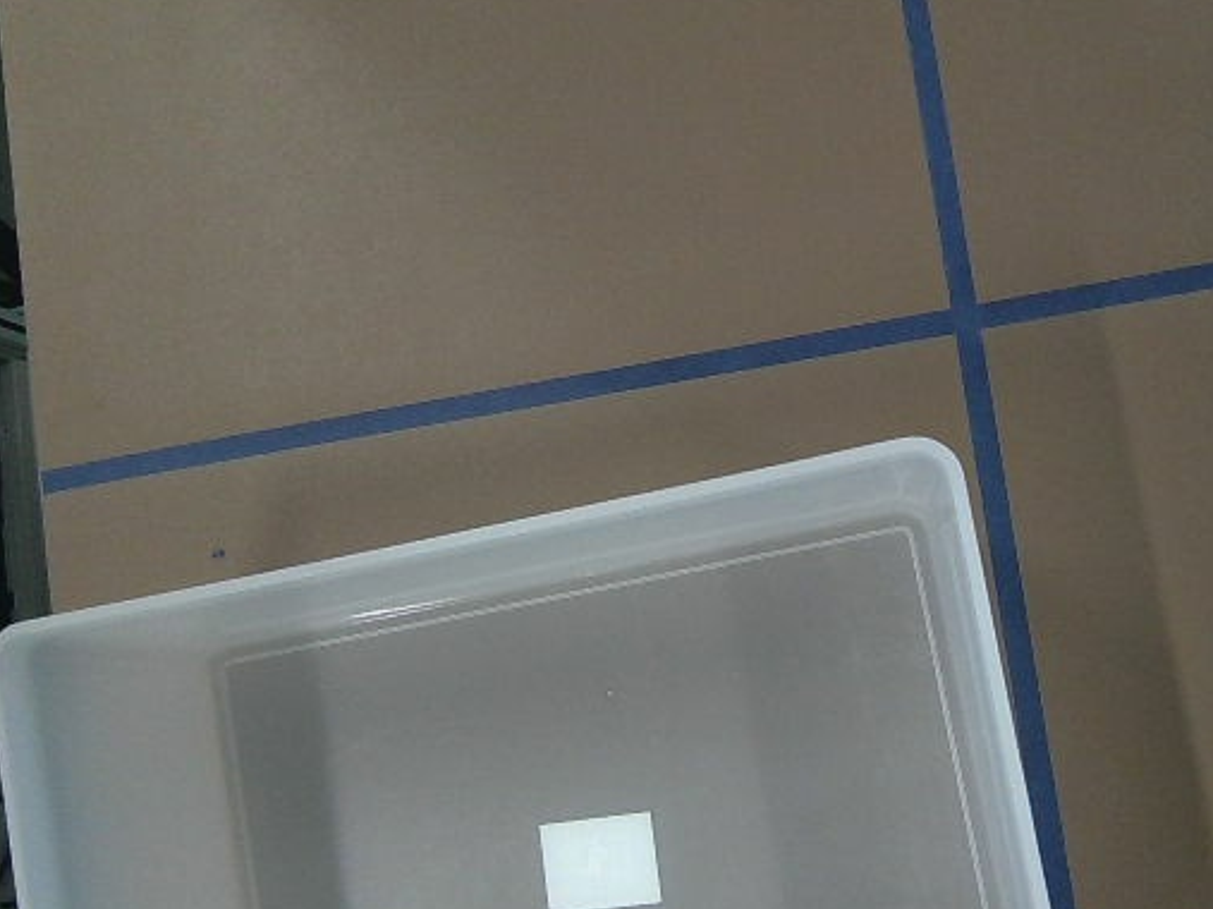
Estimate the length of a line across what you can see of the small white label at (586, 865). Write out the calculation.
Physical size ≈ 4.5 cm
Endpoints: (545, 870), (657, 857)
Size in pixels = √((657 − 545)² + (870 − 857)²) = 113 px
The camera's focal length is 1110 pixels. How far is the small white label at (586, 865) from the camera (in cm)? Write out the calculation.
Distance from the camera = focal length × physical size / size in pixels = 1110 × 4.5 / 113 = 44.2 cm
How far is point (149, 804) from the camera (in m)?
0.46
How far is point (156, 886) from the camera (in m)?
0.46
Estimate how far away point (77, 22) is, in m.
0.49
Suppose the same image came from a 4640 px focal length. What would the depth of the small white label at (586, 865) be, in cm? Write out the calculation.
Distance from the camera = focal length × physical size / size in pixels = 4640 × 4.5 / 113 = 184.8 cm
